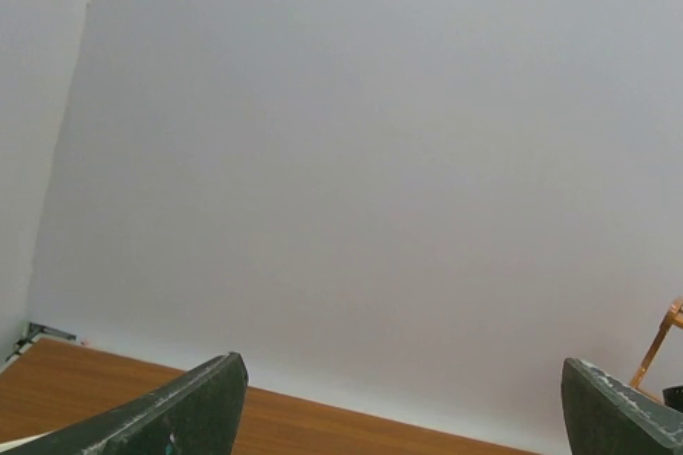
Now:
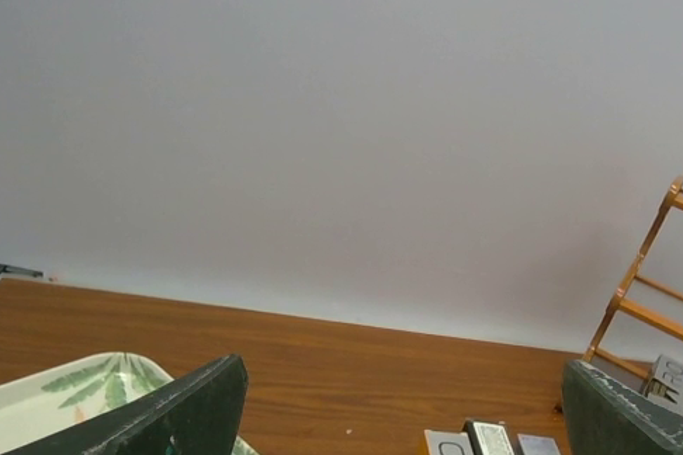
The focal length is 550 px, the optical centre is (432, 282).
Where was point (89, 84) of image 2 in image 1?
[154, 172]
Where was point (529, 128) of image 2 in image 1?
[541, 242]
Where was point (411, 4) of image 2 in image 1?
[444, 129]
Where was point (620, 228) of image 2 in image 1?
[622, 341]
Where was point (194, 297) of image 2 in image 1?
hidden
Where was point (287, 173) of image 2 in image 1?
[317, 264]
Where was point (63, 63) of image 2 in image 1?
[137, 153]
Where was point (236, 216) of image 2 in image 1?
[265, 300]
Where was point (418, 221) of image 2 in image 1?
[432, 319]
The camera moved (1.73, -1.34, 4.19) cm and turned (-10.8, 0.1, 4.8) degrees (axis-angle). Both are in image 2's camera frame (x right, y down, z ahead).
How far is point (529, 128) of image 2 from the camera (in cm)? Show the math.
Same point in image 1: (541, 242)
Lens distortion: small
With the camera's turn undone = (541, 242) rotated by (10.8, -0.1, -4.8) degrees = (535, 126)
Disparity in x = 535 - 529 = 6 px, too small to triangulate
Depth by eye: about 70.1 cm
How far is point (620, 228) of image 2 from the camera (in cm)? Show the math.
Same point in image 1: (622, 341)
Lens distortion: small
With the camera's turn undone = (622, 341) rotated by (10.8, -0.1, -4.8) degrees = (621, 221)
Disparity in y = 221 - 228 = -7 px, too small to triangulate
Depth by eye: about 80.9 cm
